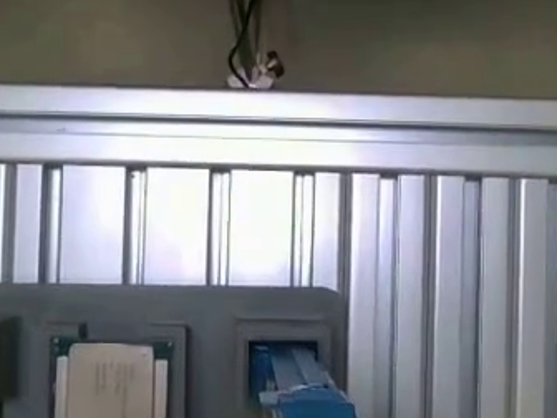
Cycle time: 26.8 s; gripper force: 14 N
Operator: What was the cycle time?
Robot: The cycle time was 26.8 s.
Operator: Range to the surface at x=150, y=170?
Robot: Maybe 30.8 cm.
Operator: So how far away from us is the surface at x=435, y=156 in this picture?
Robot: Depth: 31.1 cm.
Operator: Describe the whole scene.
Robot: A grey holder rests on a shiny, ribbed metal surface, with a chip-like piece and a blue object in its recesses. Some cables and small white parts are near the far edge, against a dull brownish-grey background.
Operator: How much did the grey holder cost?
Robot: Can't tell from the photo.
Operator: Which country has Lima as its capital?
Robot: Lima is the capital of Peru.
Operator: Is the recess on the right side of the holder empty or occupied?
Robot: Occupied.
Operator: is the camera less than 70 cm away from the CPU chip at x=111, y=388
Robot: yes
Operator: For this image, determine the depth of the grey holder at x=27, y=319.
Robot: Maybe 29.4 cm.
